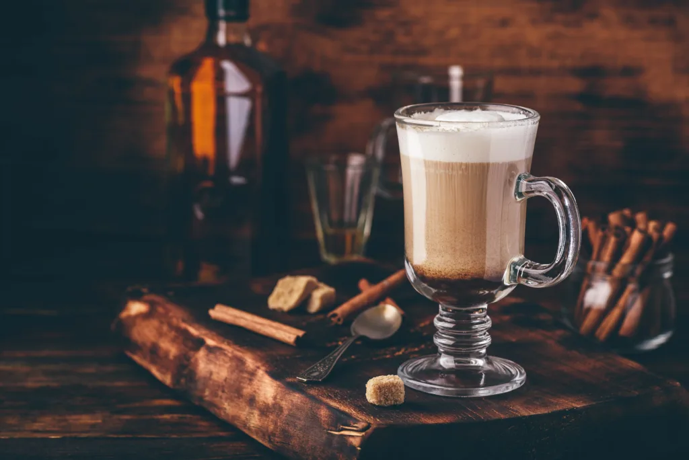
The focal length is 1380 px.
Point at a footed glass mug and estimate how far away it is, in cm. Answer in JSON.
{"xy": [474, 233], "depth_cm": 68.0}
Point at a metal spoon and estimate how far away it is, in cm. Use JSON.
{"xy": [360, 327], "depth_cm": 75.1}
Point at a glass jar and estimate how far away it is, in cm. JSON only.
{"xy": [622, 305], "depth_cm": 78.4}
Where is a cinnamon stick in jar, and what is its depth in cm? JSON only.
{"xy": [640, 276], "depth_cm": 78.7}
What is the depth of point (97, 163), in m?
1.049
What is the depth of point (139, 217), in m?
1.059
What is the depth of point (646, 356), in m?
0.788
